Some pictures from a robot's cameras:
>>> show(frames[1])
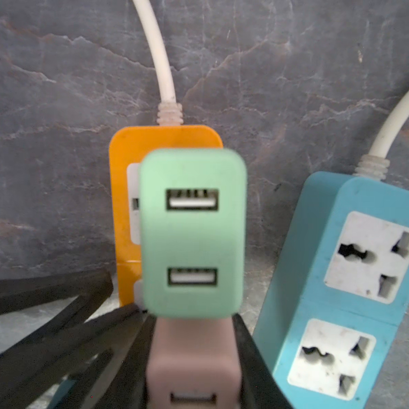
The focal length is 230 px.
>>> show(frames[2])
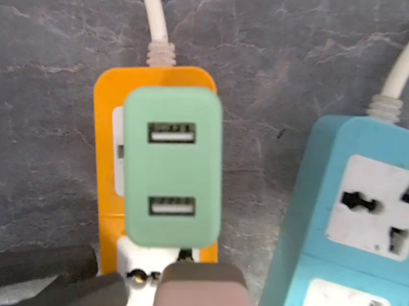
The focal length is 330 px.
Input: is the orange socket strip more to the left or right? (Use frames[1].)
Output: left
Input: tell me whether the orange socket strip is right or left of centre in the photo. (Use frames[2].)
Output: left
